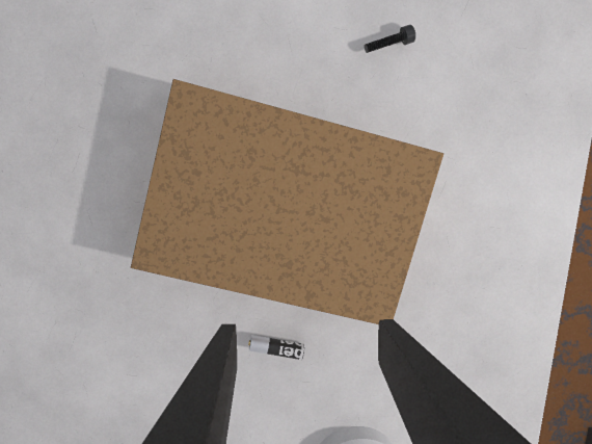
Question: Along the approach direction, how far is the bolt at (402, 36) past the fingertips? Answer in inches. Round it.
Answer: 9

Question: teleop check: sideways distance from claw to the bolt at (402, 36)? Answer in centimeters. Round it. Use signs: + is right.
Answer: 10

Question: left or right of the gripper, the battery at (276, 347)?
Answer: left

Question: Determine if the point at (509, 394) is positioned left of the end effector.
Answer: no

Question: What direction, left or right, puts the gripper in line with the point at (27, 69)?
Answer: left

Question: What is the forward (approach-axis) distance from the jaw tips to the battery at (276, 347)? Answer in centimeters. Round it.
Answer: 21

